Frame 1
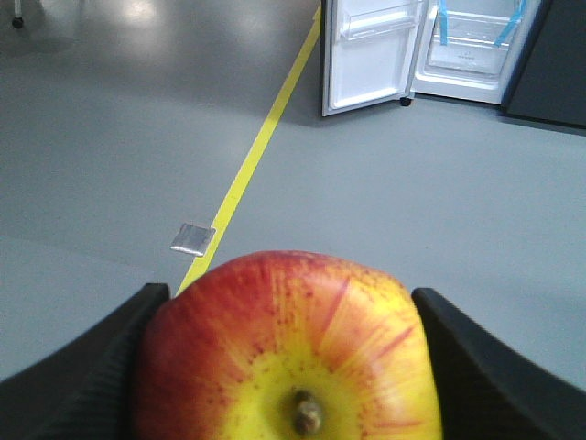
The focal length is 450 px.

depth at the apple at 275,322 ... 0.09 meters
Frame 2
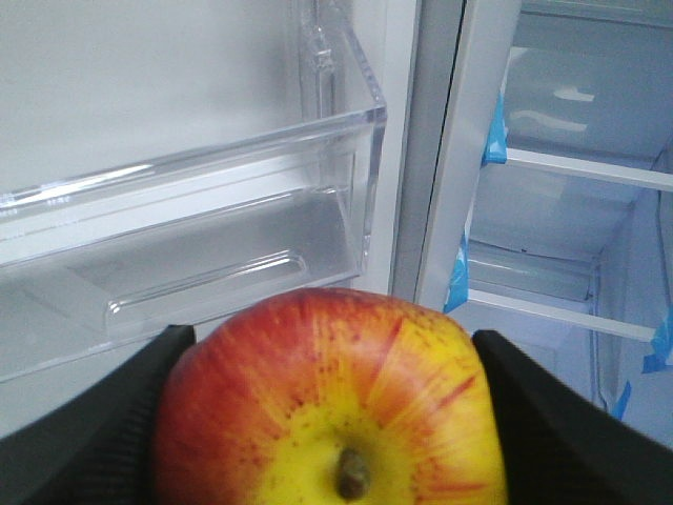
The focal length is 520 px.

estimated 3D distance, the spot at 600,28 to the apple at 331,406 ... 0.82 meters
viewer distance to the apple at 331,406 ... 0.09 meters
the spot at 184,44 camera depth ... 0.21 meters
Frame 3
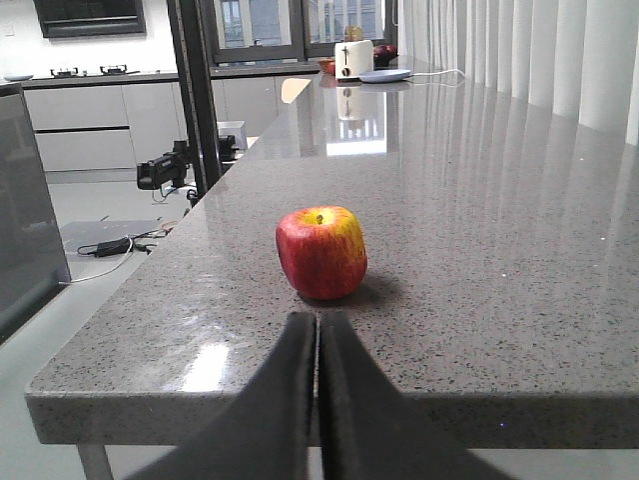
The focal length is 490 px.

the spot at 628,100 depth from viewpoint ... 0.86 meters
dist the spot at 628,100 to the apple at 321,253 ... 0.77 meters
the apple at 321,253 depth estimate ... 0.36 meters
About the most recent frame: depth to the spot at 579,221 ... 0.51 meters
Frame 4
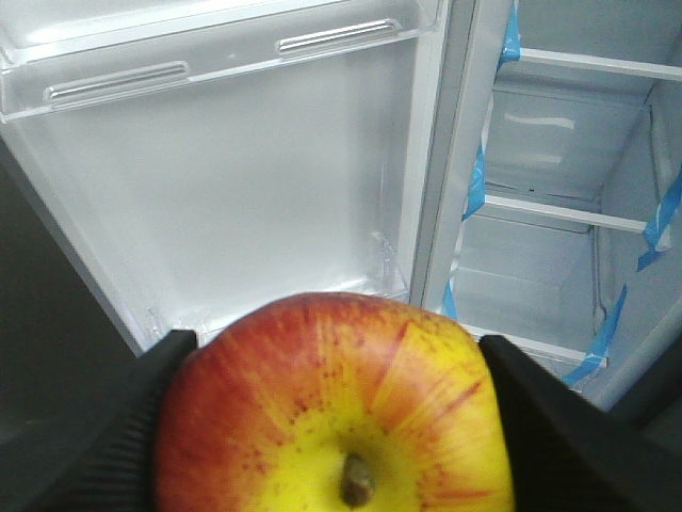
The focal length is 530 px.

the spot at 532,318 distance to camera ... 1.29 meters
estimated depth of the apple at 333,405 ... 0.09 meters
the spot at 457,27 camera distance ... 0.44 meters
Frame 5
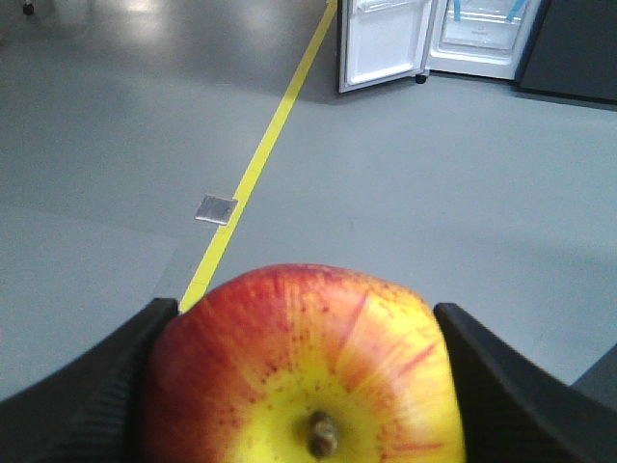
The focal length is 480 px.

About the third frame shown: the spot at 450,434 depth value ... 0.28 meters
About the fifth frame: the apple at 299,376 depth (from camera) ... 0.09 meters
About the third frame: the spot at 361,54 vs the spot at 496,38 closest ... the spot at 496,38
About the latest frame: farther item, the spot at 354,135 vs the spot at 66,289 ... the spot at 354,135
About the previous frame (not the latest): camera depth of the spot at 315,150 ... 0.49 meters
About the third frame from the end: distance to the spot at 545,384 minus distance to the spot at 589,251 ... -0.16 meters
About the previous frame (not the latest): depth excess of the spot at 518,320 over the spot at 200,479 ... 1.22 meters
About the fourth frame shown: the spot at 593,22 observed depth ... 0.94 meters
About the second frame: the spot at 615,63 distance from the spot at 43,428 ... 0.88 meters
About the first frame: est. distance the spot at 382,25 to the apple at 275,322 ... 1.61 meters
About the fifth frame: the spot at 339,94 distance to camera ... 2.01 meters
